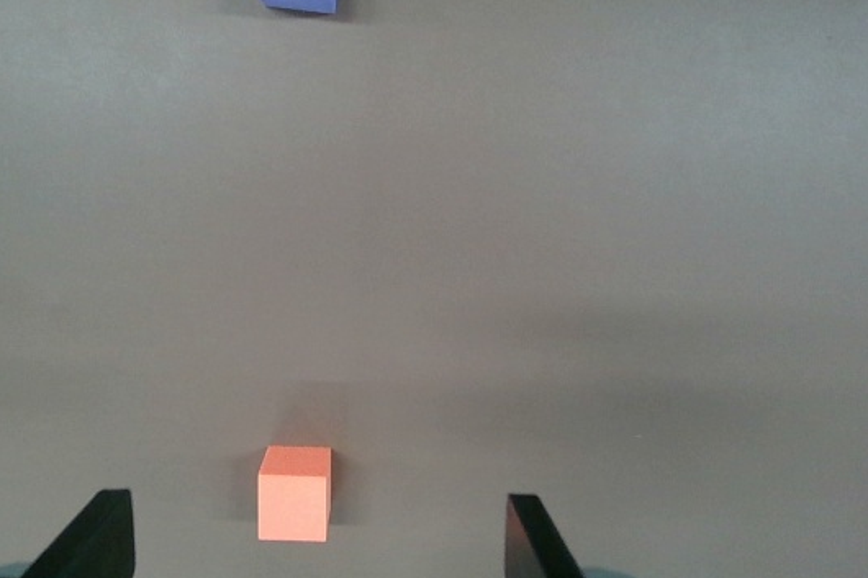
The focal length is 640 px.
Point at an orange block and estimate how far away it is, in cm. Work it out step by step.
Position in the image: (295, 472)
Edge pixels: (293, 541), (296, 447)
Size in pixels = sqrt((296 - 293)**2 + (541 - 447)**2) = 94 px
Physical size ~ 8.0 cm
Distance = focal length * physical size / size in pixels = 640 * 8.0 / 94 = 54.5 cm
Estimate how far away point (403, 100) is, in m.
0.538
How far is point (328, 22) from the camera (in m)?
0.527
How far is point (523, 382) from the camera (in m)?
0.584
